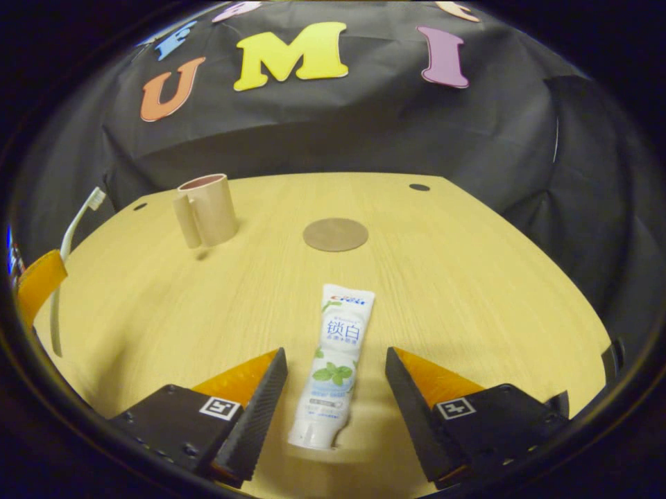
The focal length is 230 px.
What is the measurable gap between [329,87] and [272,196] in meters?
0.409

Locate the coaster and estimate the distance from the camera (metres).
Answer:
(336, 234), 0.294 metres

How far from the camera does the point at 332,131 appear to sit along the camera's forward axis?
567mm

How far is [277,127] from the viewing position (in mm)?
569

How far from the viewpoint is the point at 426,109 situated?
1.545ft

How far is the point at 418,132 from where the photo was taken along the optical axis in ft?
1.731

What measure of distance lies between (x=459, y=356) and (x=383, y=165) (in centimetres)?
62.2

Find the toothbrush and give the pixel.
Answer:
(65, 245)

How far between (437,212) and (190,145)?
0.808 m

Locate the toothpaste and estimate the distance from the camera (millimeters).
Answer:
(336, 364), 109 millimeters

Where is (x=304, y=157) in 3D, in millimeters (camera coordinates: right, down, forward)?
(-90, -320, 633)

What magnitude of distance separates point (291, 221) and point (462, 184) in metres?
0.571

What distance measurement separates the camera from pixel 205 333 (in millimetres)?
156

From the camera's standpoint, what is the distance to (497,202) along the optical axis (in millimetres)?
588

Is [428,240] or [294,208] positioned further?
[294,208]

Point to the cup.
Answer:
(208, 209)

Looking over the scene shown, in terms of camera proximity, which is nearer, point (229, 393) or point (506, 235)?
point (229, 393)

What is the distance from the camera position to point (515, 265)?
0.718 ft

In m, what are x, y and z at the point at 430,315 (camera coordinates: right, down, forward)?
(0.082, 0.063, 0.169)

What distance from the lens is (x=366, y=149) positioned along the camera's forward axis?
0.595 meters

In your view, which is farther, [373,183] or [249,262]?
[373,183]
